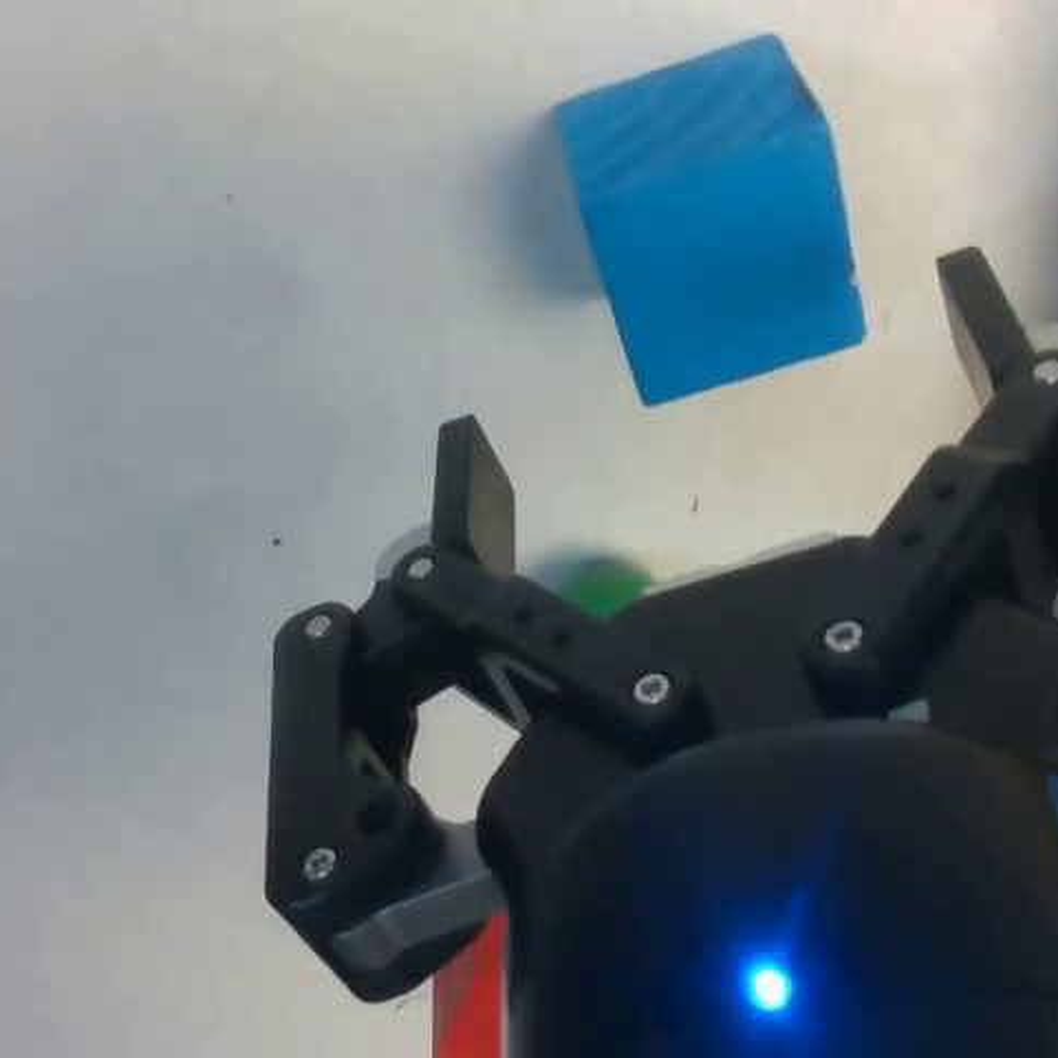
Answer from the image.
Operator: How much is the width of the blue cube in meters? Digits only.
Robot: 0.049
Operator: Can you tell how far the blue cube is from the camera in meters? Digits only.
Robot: 0.258
